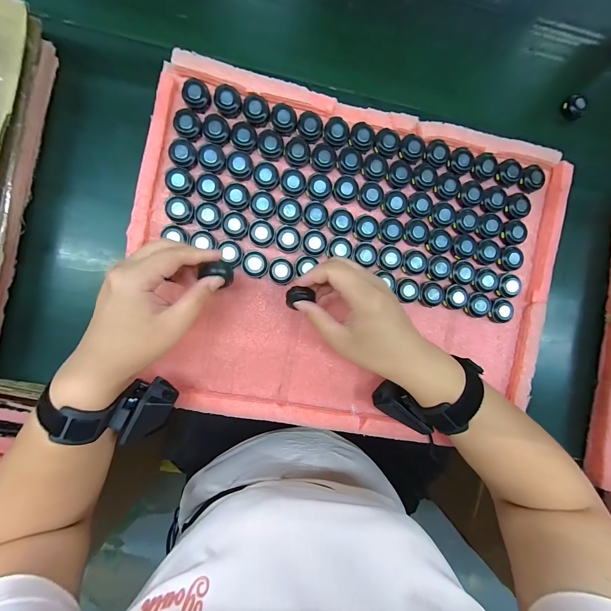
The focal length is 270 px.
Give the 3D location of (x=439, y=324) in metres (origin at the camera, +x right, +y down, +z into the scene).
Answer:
(0.166, 0.024, 0.338)

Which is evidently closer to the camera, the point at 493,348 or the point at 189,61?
the point at 189,61

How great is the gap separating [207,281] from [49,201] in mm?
250

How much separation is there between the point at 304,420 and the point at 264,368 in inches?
2.93

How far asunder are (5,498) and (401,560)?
1.076ft

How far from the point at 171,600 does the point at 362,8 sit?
4.454 ft

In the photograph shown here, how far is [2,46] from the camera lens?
0.846 feet

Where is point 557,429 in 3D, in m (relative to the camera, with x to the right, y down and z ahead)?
(0.365, 0.180, 0.393)

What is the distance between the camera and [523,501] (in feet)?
0.828

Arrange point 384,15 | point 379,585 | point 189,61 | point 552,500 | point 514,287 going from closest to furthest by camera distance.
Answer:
point 379,585 → point 552,500 → point 189,61 → point 514,287 → point 384,15

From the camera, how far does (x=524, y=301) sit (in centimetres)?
34.4

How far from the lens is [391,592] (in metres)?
0.203

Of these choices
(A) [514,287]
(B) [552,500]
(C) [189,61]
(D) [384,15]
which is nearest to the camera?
(B) [552,500]

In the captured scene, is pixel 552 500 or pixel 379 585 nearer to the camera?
pixel 379 585

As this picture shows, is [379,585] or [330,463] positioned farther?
[330,463]

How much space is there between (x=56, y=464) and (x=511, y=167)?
554 mm

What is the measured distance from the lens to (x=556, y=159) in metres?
0.334

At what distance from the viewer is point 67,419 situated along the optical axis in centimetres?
20.8

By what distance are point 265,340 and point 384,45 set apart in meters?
1.129

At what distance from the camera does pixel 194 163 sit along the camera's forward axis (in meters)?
0.302

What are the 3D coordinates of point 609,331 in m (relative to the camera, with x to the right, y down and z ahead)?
(0.396, 0.034, 0.354)

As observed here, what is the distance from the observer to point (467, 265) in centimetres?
32.9

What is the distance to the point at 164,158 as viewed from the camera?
304 millimetres
